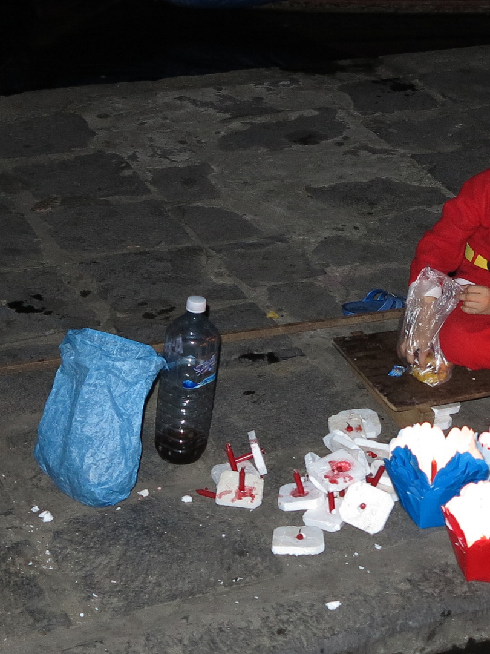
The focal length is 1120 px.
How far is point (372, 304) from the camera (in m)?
3.949
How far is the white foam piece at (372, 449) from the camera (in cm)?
320.1
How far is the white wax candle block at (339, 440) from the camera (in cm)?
323.0
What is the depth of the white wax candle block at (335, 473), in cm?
307.0
